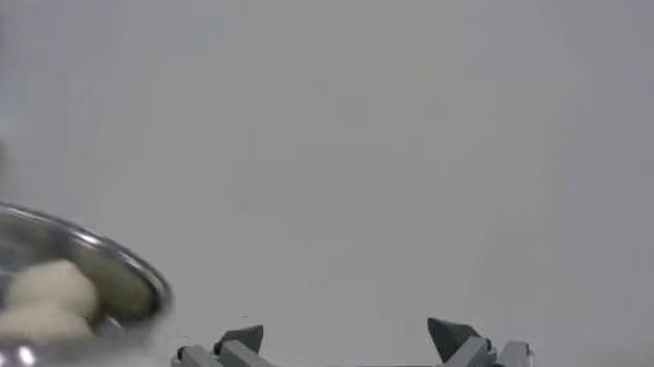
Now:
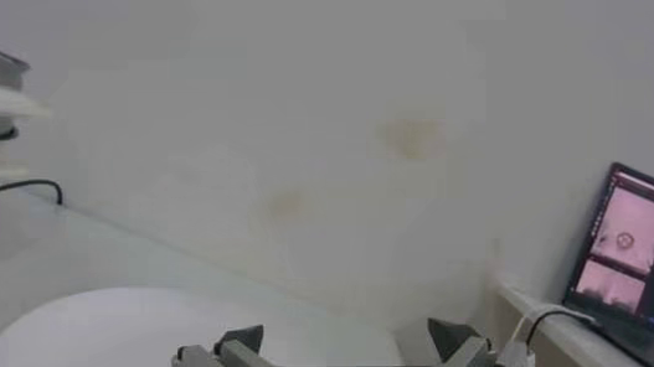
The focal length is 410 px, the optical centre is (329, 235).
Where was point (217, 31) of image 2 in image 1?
[382, 217]
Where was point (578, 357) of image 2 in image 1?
out of view
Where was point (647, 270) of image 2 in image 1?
out of view
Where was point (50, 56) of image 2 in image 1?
[209, 235]
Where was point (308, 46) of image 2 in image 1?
[496, 239]
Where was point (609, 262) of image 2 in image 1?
out of view
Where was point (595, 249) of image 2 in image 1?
out of view
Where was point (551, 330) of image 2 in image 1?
out of view
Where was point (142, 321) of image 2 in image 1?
out of view
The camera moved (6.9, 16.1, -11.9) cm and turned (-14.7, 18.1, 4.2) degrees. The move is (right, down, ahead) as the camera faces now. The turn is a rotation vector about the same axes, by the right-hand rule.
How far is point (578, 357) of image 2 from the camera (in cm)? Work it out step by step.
Same point in image 1: out of view, so can't triangulate
Estimated depth ≈ 45.4 cm
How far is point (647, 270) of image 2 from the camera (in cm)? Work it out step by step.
Same point in image 1: out of view, so can't triangulate
Estimated depth ≈ 68.1 cm
